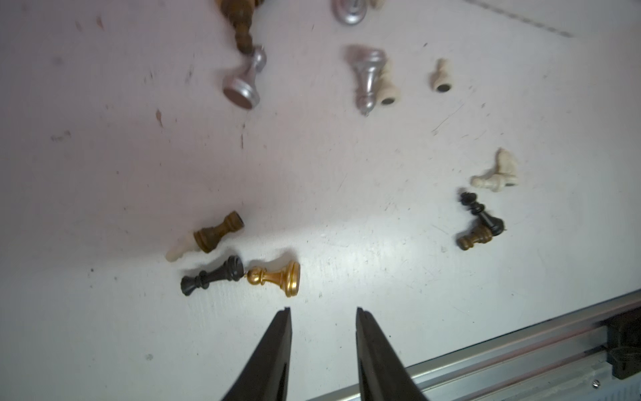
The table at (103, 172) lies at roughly 15.2 cm from the camera.
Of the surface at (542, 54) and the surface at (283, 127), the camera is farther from the surface at (542, 54).
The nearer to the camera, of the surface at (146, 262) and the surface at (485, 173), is the surface at (146, 262).
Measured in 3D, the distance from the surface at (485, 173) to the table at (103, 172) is 31.0 cm.
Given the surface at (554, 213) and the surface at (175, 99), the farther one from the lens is the surface at (554, 213).
